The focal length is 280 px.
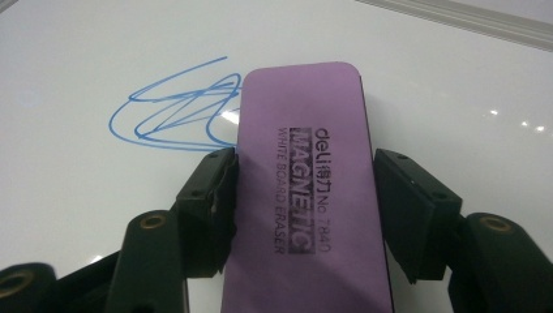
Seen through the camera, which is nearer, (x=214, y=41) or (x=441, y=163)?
(x=441, y=163)

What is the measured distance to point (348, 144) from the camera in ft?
0.297

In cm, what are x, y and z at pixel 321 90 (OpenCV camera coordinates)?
(1.6, -2.3, 10.0)

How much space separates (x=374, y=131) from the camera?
137 mm

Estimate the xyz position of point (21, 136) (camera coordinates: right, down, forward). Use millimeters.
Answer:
(-151, -12, 167)

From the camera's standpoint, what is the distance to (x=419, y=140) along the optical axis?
13.2cm

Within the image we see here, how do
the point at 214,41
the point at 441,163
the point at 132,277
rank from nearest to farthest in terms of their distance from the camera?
the point at 132,277 < the point at 441,163 < the point at 214,41

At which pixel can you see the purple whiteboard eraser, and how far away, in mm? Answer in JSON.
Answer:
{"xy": [303, 189], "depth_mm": 86}

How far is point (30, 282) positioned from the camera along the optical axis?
0.051 metres

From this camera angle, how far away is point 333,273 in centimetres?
7.7

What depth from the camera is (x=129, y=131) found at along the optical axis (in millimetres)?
157

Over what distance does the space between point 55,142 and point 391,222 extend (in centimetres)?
18.1

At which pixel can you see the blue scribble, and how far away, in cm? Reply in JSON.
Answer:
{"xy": [176, 108], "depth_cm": 16.0}

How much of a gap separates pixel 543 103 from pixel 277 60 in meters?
0.132

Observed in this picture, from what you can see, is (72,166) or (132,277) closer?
(132,277)

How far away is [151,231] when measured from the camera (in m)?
0.061

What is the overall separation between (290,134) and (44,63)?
0.657 feet

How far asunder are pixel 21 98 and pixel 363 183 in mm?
218

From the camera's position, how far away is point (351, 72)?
0.335ft
